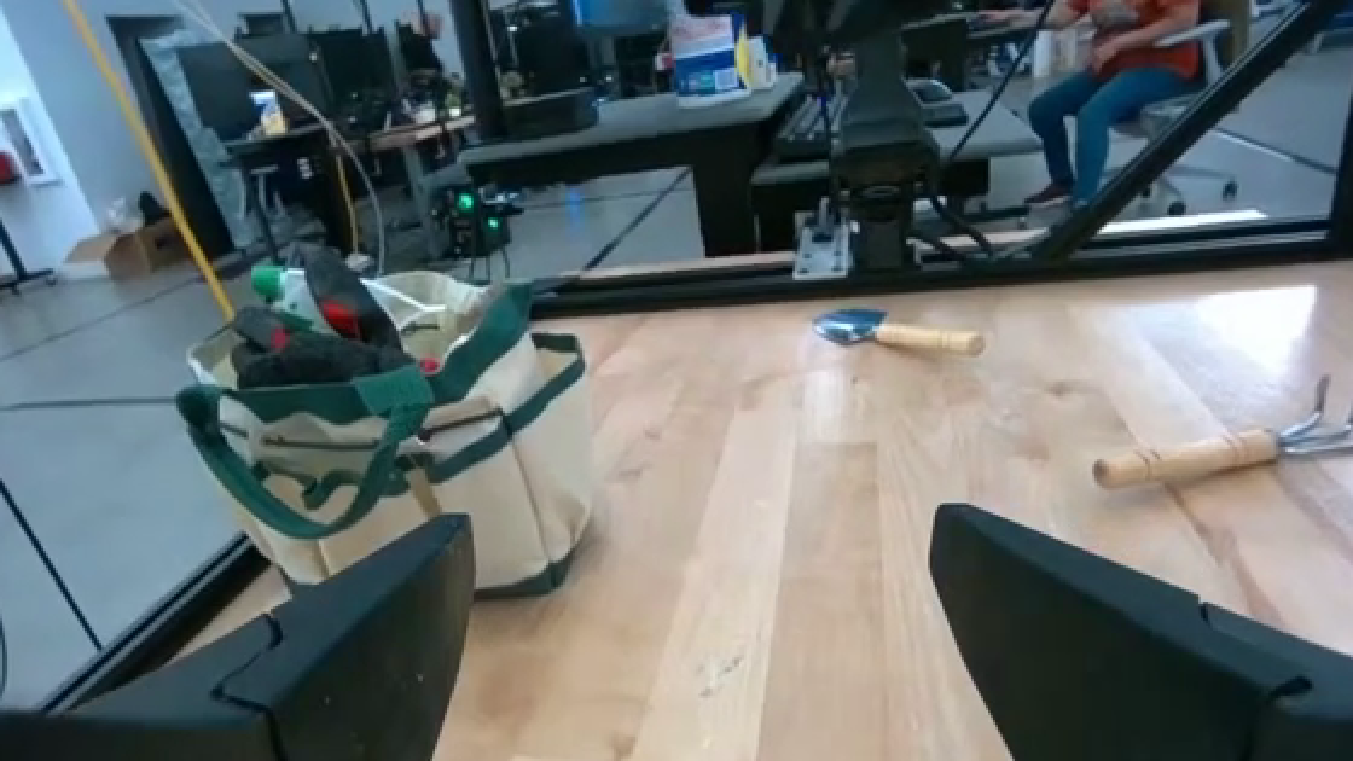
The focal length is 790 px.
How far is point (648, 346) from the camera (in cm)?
69.4
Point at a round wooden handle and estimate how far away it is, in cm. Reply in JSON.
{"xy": [1228, 452], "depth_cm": 38.7}
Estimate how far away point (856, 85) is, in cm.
68.3
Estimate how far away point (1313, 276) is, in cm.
59.3
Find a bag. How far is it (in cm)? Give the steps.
Location: (341, 462)
Edges: (181, 413), (591, 444)
Size in pixels = √((591 - 181)² + (444 - 413)²) = 411 px
Actual size ≈ 18.3 cm
Distance = focal length · actual size / size in pixels = 790 · 18.3 / 411 = 35.2 cm
